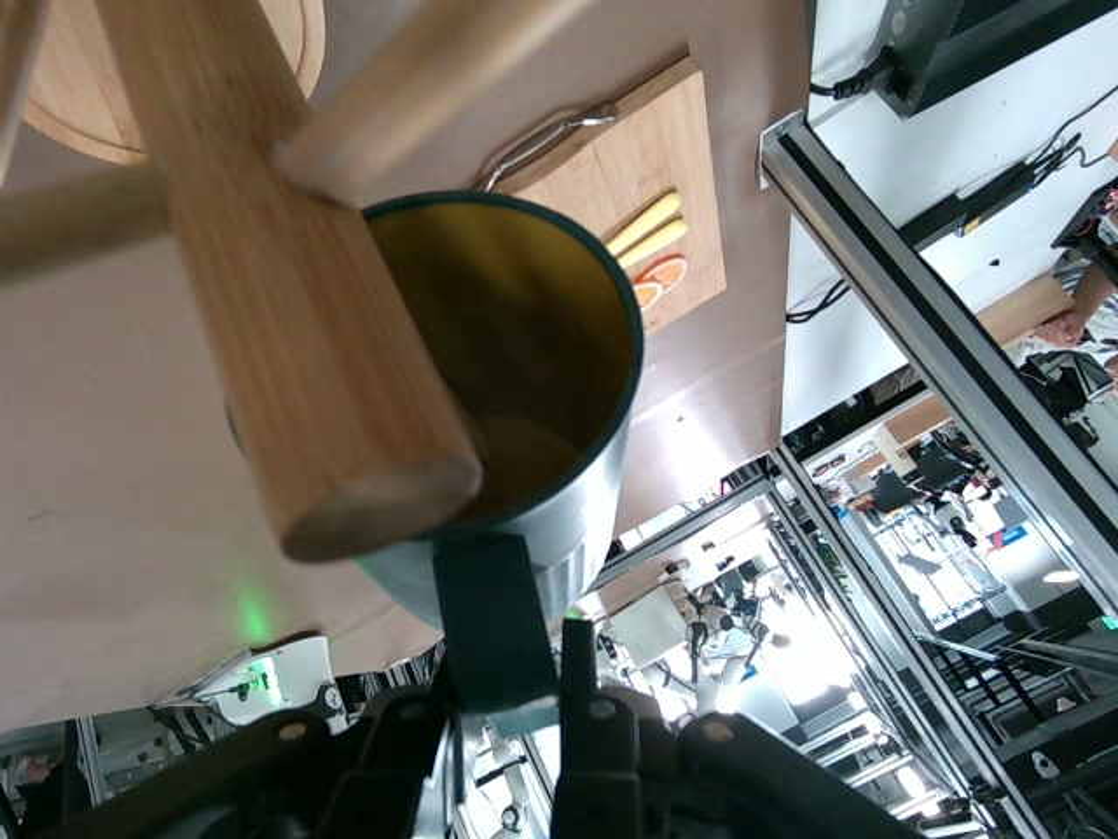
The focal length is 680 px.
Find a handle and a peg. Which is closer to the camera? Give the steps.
Handle: at (495, 595), depth ≈ 12.4 cm
Peg: at (420, 79), depth ≈ 7.2 cm
Depths: 7.2 < 12.4
Closer: peg
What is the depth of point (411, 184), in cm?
43.0
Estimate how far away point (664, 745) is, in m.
0.11
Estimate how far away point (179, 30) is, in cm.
9.4
